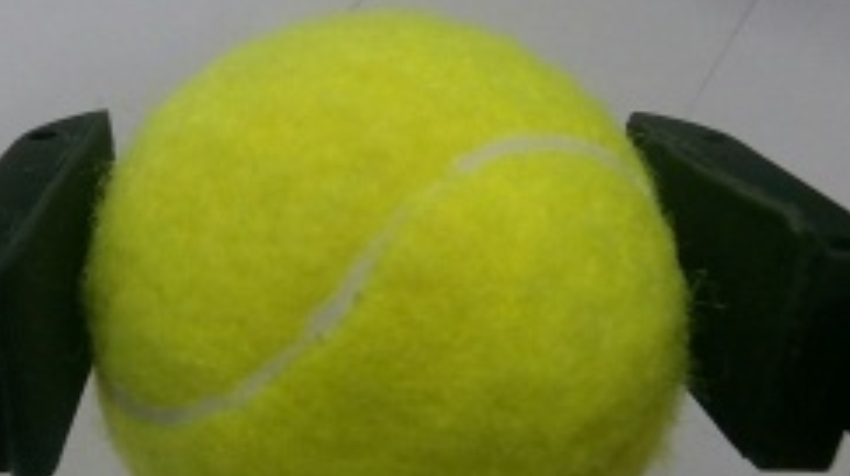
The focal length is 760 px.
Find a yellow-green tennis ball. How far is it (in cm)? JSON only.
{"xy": [386, 285], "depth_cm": 6.9}
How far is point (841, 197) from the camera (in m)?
0.19
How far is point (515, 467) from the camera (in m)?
0.07
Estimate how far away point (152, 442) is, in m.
0.08
